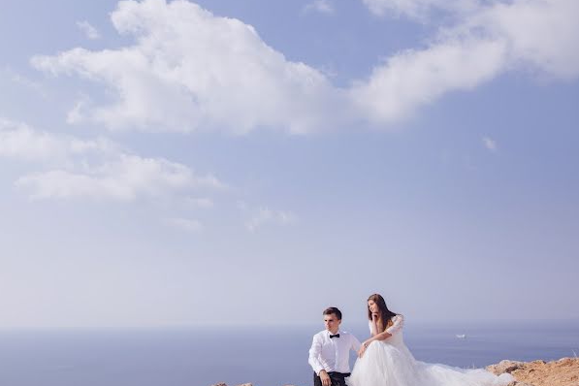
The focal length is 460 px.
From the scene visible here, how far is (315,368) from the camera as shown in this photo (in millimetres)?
11221

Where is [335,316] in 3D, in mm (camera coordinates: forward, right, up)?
(11497, 1093, -3159)

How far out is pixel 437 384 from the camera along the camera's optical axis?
38.0 ft

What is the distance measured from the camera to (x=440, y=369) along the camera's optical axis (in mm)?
12195

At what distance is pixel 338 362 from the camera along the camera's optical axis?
36.7 ft

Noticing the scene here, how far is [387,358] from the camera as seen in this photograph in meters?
11.2

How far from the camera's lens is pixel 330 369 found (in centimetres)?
1126

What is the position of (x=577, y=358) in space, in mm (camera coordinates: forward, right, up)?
(15097, 8776, -5221)

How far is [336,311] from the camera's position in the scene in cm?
1160

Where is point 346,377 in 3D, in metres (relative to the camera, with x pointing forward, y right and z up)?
(11.31, 1.37, -4.64)

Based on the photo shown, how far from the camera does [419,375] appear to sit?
11.8 m

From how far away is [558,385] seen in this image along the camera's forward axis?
11.8 m
